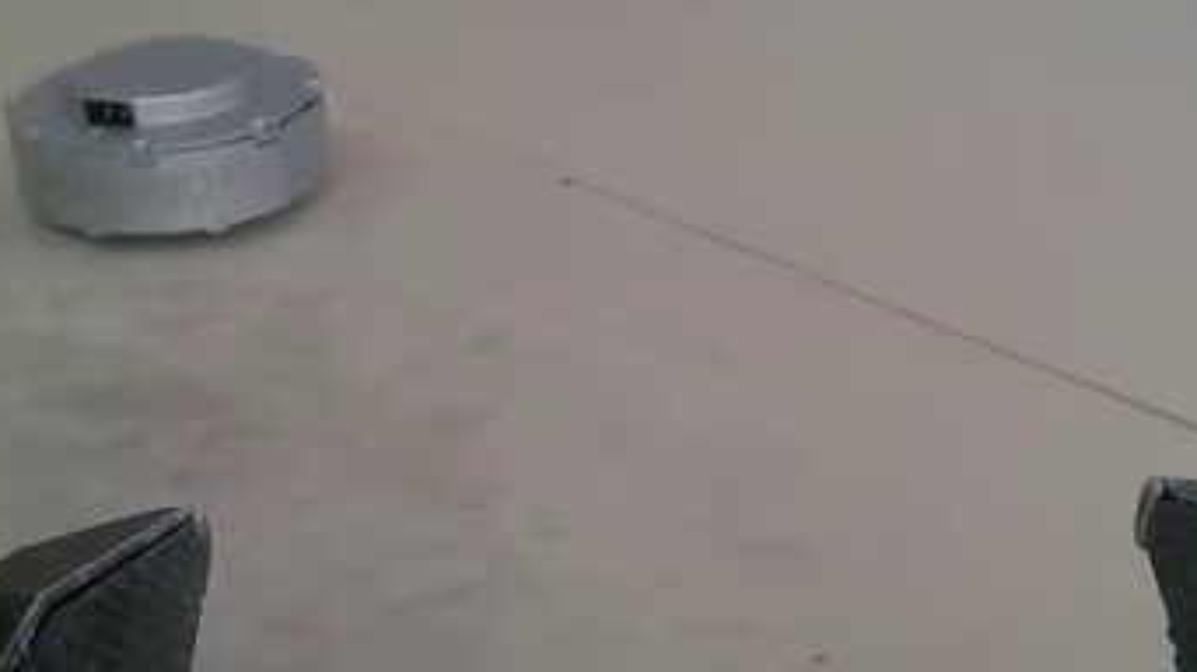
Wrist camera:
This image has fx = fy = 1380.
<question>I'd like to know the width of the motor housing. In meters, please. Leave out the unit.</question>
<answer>0.089</answer>
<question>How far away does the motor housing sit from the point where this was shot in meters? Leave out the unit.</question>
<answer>0.386</answer>
